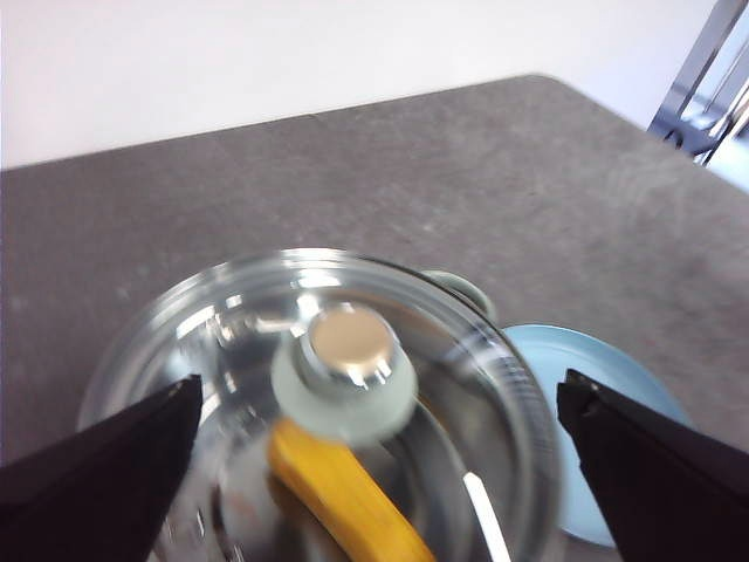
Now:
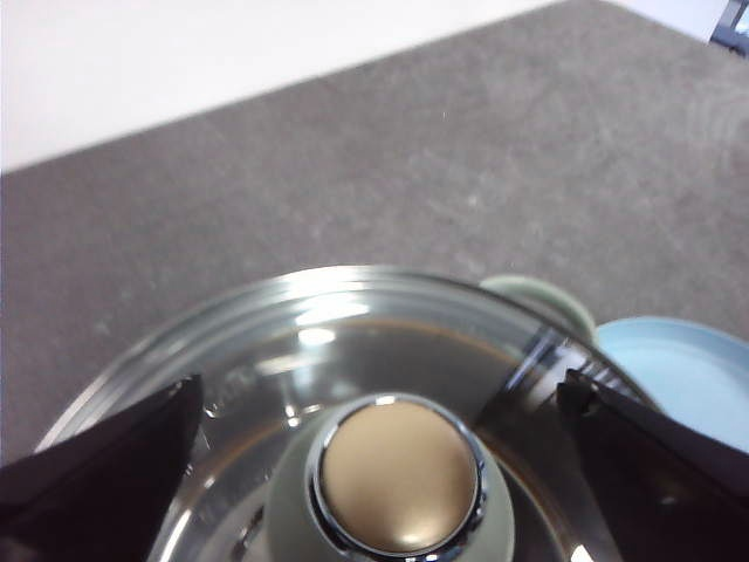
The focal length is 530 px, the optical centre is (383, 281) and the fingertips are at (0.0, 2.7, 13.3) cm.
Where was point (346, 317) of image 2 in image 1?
[324, 287]
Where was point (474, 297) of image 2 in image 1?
[417, 282]
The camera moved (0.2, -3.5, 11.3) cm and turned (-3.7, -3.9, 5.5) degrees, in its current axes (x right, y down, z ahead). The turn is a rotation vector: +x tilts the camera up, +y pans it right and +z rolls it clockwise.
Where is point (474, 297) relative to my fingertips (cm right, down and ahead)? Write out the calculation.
In image 1: (417, 282)
Lens distortion: small
Corrected for the turn = (417, 282) rotated by (3.7, 3.9, -5.5) degrees = (452, 243)
Parallax in y = 243 − 297 = -54 px
Pixels from centre = 243 − 281 = -38 px
Depth = (focal length × move down − pixels from centre × move ahead) ÷ parallax = (530 × (-3.5) − (-38) × 11.3) ÷ (-54) = (-1855 − (-429.4)) ÷ (-54) = -1425.6 ÷ (-54) = 26.4 cm
Right of the camera = (x − centre x) × depth ÷ focal length = (474 − 383) × 26.4 ÷ 530 = 4.5 cm
Down from the camera = (y − centre y) × depth ÷ focal length = (297 − 281) × 26.4 ÷ 530 = 0.8 cm
From the fingertips = (right, down, depth) − fingertips = (4.5, 0.8, 26.4) − (0.0, 2.7, 13.3) = (4.5, -1.9, 13.1) cm
If I closed now, would that point be between the fingertips? no
